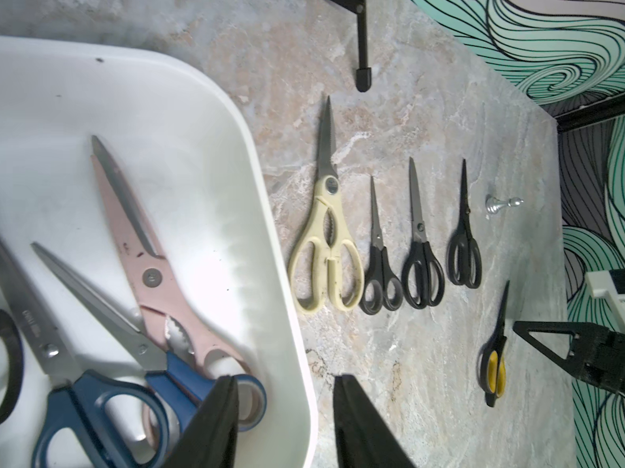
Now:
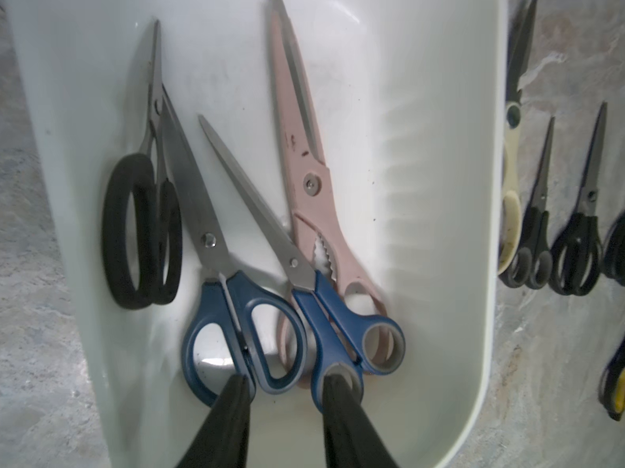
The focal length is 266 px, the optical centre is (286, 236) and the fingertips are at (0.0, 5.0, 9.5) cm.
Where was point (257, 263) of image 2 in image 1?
[112, 356]
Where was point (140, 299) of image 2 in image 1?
out of view
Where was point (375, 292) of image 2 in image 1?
[236, 353]
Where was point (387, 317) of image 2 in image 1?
[249, 374]
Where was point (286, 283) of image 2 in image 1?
[141, 369]
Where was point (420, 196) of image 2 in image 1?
[257, 265]
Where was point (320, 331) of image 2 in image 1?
[176, 407]
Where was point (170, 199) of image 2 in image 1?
out of view
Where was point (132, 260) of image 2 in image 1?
out of view
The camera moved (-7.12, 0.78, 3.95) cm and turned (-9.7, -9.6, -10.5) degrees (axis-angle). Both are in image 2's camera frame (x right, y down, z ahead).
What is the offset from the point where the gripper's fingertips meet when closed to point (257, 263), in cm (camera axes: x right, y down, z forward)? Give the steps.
Same point in image 1: (112, 356)
Lens distortion: small
With the camera's turn undone = (112, 356) rotated by (9.7, 9.6, 10.5) degrees = (164, 273)
Shift in x = 164 − 257 = -93 px
Pixels from centre = 164 − 286 = -122 px
Depth = (focal length × move right − pixels from centre × move ahead) / shift = (266 × (-7.12) − (-122) × 3.95) / (-93) = (-1893.92 − (-481.9)) / (-93) = -1412.02 / (-93) = 15.2 cm
Right of the camera = (x − centre x) × depth / focal length = (257 − 286) × 15.2 / 266 = -1.7 cm
Down from the camera = (y − centre y) × depth / focal length = (263 − 236) × 15.2 / 266 = 1.5 cm
Offset = (right, down, depth) − fingertips = (-1.7, 1.5, 15.2) − (0.0, 5.0, 9.5) = (-1.7, -3.5, 5.7) cm
Between the fingers? no
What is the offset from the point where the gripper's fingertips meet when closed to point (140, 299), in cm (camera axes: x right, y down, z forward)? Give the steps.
Same point in image 1: out of view, so can't triangulate
Depth by eye ≈ 8.9 cm
Right of the camera = (x − centre x) × depth / focal length = (140 − 286) × 8.9 / 266 = -4.9 cm
Down from the camera = (y − centre y) × depth / focal length = (299 − 236) × 8.9 / 266 = 2.1 cm
Offset = (right, down, depth) − fingertips = (-4.9, 2.1, 8.9) − (0.0, 5.0, 9.5) = (-4.9, -2.9, -0.6) cm
Between the fingers? no
